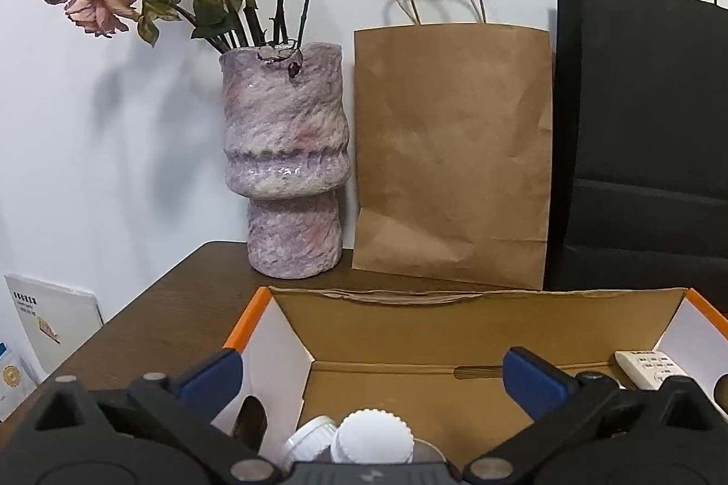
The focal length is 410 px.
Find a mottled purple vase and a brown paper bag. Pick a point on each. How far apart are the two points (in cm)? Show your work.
Mottled purple vase: pixel (286, 138), depth ≈ 36.1 cm
Brown paper bag: pixel (453, 103), depth ≈ 38.2 cm
Gap in the image plane ≈ 16.5 cm
Depth gap = 38.2 − 36.1 = 2.1 cm
Distance = √(gap in the image plane² + depth gap²) = √(16.5² + 2.1²) = 16.6 cm
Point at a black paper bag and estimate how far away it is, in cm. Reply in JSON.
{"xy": [669, 84], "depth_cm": 28.3}
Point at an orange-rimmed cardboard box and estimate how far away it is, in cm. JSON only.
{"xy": [423, 358], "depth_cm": 29.4}
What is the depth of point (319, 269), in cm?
44.3
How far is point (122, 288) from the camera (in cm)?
66.4
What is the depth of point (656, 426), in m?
0.066
